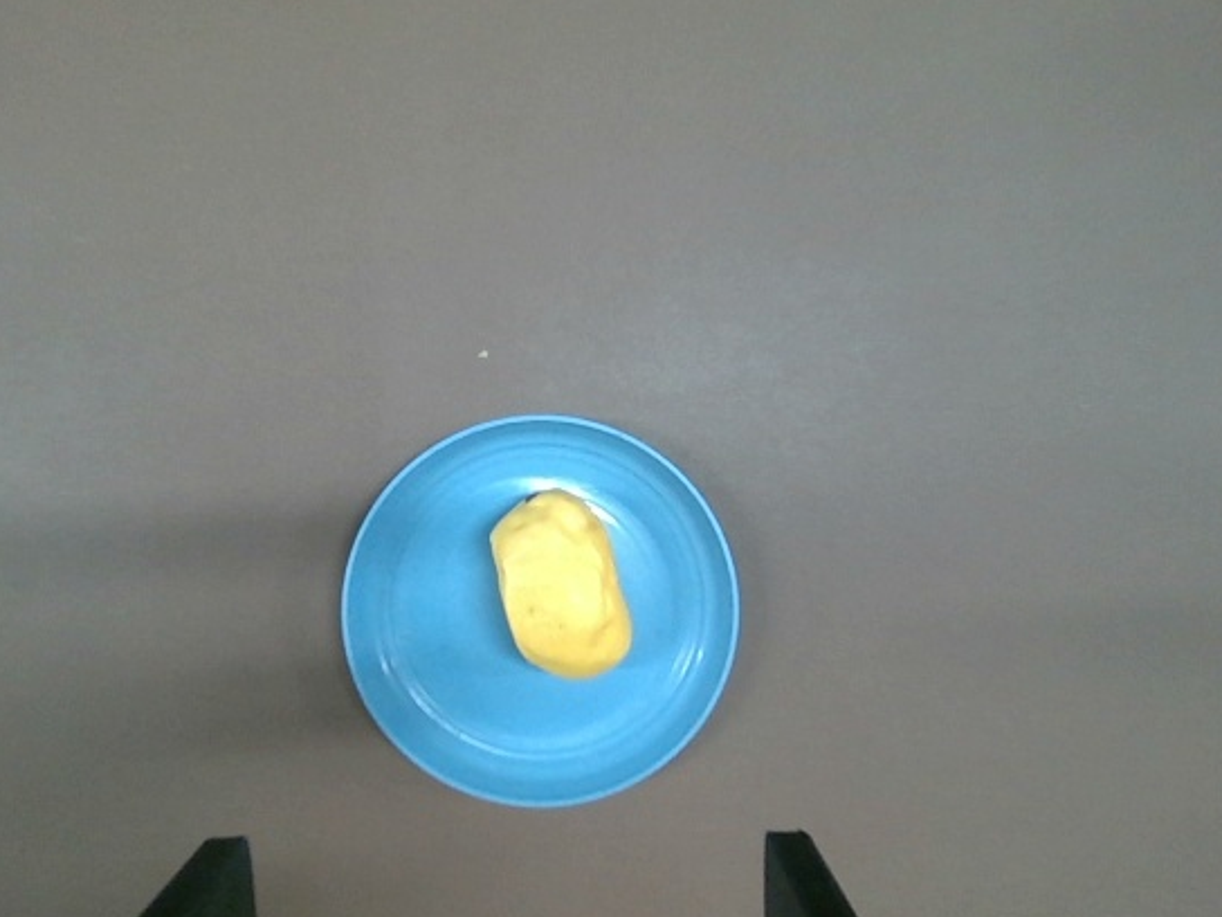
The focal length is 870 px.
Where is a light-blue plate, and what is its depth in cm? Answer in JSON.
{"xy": [513, 733], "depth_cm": 45.4}
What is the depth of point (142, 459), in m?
0.440
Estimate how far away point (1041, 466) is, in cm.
44.8
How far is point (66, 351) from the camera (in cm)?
43.4
